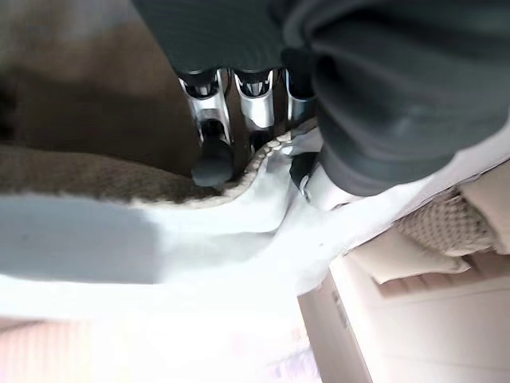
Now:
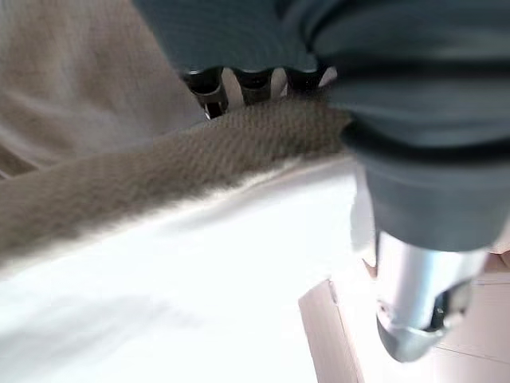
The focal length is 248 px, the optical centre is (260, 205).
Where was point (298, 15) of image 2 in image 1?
on the gripper
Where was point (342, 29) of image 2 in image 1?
on the gripper
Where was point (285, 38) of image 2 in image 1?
on the gripper
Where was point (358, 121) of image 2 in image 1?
on the gripper
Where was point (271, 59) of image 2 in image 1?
on the gripper
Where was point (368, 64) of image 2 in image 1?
on the gripper
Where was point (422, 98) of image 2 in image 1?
on the gripper
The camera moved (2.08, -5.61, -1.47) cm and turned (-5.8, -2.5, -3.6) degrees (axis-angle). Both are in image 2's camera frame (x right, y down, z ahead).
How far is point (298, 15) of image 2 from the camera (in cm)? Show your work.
In image 1: it moves with the camera, so can't triangulate
Depth by eye ≈ 7.1 cm
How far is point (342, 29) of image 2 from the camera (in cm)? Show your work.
In image 1: it moves with the camera, so can't triangulate
Depth by eye ≈ 6.8 cm
